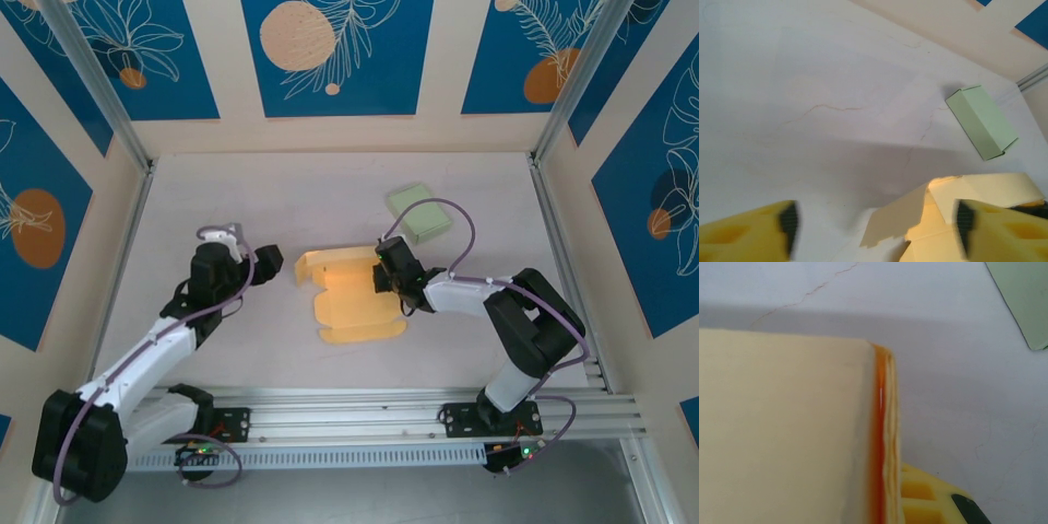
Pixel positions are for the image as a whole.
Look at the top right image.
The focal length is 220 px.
Along the tool axis, the green box at pixel (x=982, y=123) sits beyond the tool tip by 313 mm.
The side offset from the fingertips to the green box at pixel (x=982, y=123) works out to 208 mm to the right.
